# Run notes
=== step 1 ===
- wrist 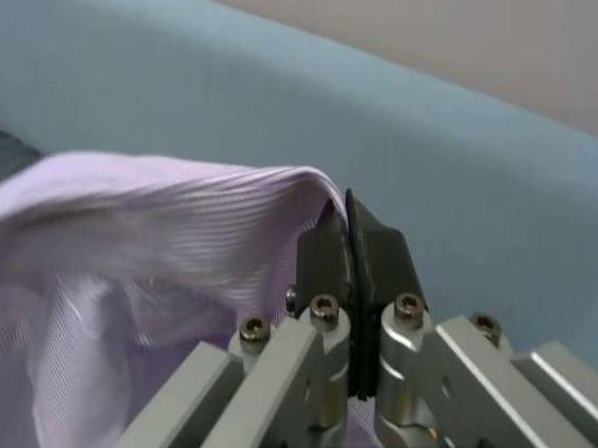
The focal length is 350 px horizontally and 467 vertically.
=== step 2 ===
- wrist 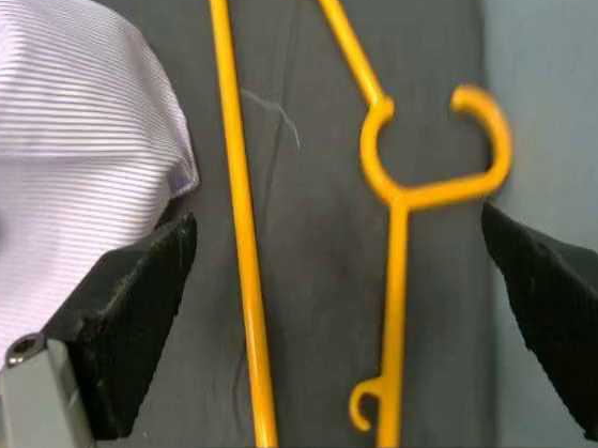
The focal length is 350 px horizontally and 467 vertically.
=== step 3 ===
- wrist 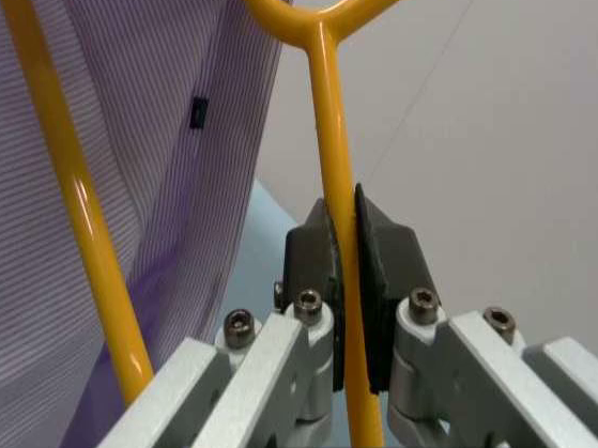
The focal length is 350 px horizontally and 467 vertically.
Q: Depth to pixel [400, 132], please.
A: 624 mm
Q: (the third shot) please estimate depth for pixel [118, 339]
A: 117 mm
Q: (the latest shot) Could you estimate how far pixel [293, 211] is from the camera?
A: 707 mm
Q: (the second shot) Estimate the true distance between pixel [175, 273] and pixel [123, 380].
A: 31 mm
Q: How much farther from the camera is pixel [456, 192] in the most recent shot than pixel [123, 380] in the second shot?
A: 500 mm
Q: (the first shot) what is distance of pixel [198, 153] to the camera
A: 703 mm
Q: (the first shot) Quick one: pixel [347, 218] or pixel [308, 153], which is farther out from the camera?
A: pixel [308, 153]
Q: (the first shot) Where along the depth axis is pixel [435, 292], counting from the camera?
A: 581 mm
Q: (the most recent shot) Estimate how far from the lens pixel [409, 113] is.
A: 619 mm
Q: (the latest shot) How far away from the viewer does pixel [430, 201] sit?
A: 596 mm
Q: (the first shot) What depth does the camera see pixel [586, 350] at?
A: 487 mm
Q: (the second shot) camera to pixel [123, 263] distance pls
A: 90 mm
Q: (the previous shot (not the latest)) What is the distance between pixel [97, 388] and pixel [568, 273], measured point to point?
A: 108 mm
